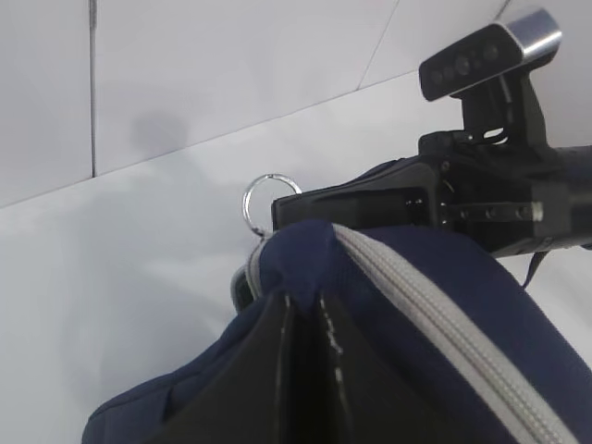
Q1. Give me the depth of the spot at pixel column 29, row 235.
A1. Approximately 379mm.

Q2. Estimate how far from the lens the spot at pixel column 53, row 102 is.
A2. Looks like 338mm.

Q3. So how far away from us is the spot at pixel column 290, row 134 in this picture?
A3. The depth is 573mm.

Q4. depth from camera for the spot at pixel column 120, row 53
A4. 346mm.

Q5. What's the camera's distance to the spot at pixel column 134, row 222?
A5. Its depth is about 420mm.

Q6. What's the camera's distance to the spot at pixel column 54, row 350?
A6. 324mm from the camera.

